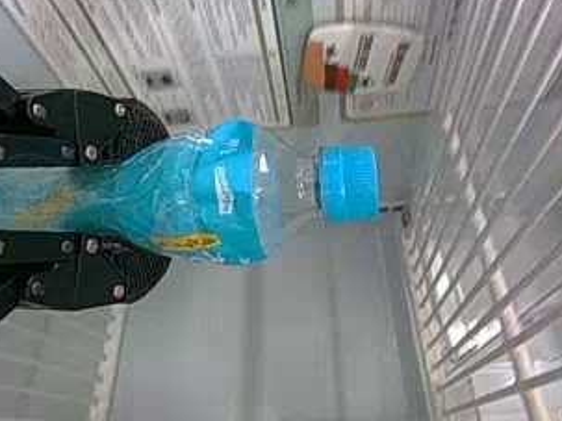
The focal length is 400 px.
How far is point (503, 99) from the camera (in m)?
0.169
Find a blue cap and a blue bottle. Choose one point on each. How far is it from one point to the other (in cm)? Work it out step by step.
Blue cap: at (347, 164), depth ≈ 11.7 cm
Blue bottle: at (206, 199), depth ≈ 11.4 cm
Offset across the image ≈ 4.1 cm
Depth offset = 11.7 - 11.4 = 0.3 cm
Straight-line distance = √(offset across the image² + depth offset²) = √(4.1² + 0.3²) = 4.1 cm
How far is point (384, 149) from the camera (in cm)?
32.2
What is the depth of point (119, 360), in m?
0.378
